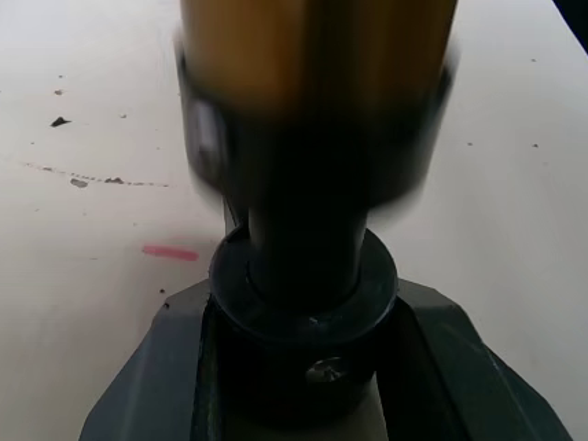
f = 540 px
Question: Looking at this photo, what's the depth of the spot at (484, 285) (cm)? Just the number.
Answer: 12

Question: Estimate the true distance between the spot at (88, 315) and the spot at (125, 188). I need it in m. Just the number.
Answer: 0.04

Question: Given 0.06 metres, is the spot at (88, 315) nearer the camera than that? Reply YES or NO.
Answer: NO

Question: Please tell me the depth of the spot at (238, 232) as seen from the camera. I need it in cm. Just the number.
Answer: 9

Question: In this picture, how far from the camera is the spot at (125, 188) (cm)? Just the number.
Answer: 13

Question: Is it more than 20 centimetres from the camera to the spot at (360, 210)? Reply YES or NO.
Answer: NO

